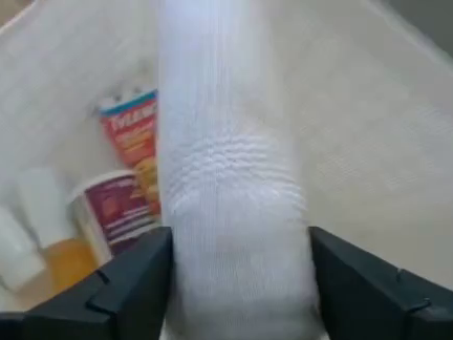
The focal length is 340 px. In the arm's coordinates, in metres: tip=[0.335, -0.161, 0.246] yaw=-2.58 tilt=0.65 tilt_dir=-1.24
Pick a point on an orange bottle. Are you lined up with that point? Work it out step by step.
Orange bottle: at (67, 253)
Going straight down, the gripper lands at: (248, 248)
Gap right in the picture ≈ -0.103 m
Gap up in the picture ≈ 0.014 m
Picture right, in the arm's axes = (cos(yaw), sin(yaw)) = (cos(-2.58), sin(-2.58)) = (-0.846, -0.533)
Picture up, in the arm's axes = (-sin(yaw), cos(yaw)) = (0.533, -0.846)
Move = gap right * picture right + gap up * picture up = -0.103 * (-0.846, -0.533) + 0.014 * (0.533, -0.846) = (0.095, 0.043) m
Goal = tip + move = (0.335, -0.161) + (0.095, 0.043) = (0.430, -0.118) m
Length of the move = sqrt(0.095^2 + 0.043^2) = 0.104 m
Lined up (within 0.02 m)? 0.104 >= 0.02, so no
